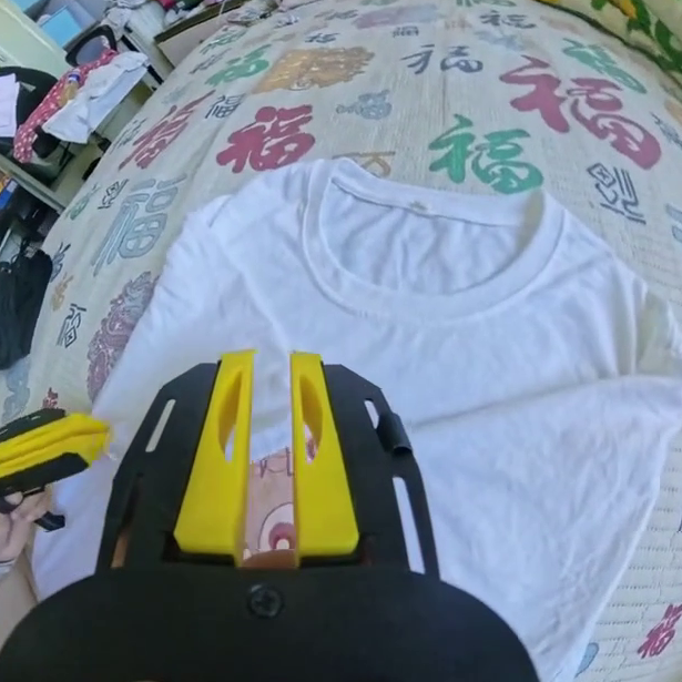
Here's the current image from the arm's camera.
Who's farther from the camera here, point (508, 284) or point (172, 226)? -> Farther: point (172, 226)
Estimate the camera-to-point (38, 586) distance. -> Point (38, 586) sits about 0.17 m away.
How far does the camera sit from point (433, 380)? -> Depth: 0.17 m.
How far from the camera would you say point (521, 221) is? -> Maybe 0.19 m.
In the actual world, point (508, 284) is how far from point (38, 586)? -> It's about 0.53 m.
